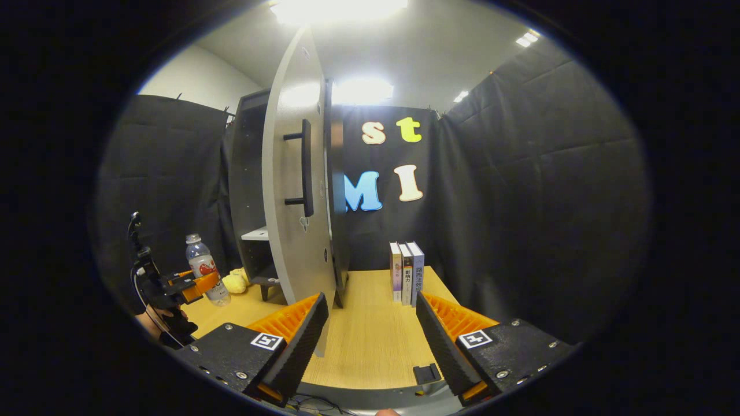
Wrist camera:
the table located at (370, 346) depth - 37.1 centimetres
front-most of the surface at (353, 345), the surface at (422, 218) - the surface at (353, 345)
estimated depth of the surface at (367, 181) - 113.6 centimetres
depth at the surface at (393, 108) - 121.2 centimetres
